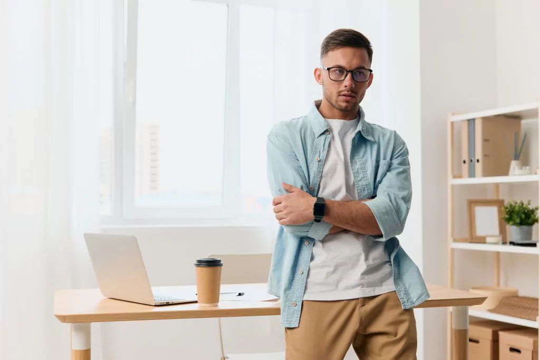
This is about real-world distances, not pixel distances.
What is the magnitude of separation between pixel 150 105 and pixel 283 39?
32.1 inches

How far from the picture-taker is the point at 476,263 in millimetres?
3361

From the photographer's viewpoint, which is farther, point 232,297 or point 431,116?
point 431,116

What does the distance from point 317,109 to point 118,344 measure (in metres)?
1.88

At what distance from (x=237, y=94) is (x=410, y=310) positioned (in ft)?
6.73

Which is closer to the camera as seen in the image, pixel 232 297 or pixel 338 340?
pixel 338 340

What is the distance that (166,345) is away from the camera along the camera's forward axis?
302cm

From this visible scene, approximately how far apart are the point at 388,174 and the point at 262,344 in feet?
5.98

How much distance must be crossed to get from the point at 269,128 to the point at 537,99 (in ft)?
4.69

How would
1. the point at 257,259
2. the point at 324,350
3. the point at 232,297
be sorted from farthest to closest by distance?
the point at 257,259, the point at 232,297, the point at 324,350

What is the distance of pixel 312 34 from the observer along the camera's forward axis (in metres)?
3.22

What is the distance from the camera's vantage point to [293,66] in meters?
3.18

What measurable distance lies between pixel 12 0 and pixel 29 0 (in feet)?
0.25

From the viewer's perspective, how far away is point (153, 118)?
10.6ft

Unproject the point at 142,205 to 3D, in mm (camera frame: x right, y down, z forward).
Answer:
(-701, 139, 3215)

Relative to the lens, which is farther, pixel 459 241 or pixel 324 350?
pixel 459 241

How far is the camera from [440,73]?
3.30 metres

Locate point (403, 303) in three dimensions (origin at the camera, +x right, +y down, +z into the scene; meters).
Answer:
(0.35, 0.32, 1.52)

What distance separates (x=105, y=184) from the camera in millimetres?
3096

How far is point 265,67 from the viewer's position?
3.36m

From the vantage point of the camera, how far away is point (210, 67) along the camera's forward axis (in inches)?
131

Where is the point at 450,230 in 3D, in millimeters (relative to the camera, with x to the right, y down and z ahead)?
(989, 274, 3197)

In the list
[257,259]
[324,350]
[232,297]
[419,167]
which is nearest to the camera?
[324,350]
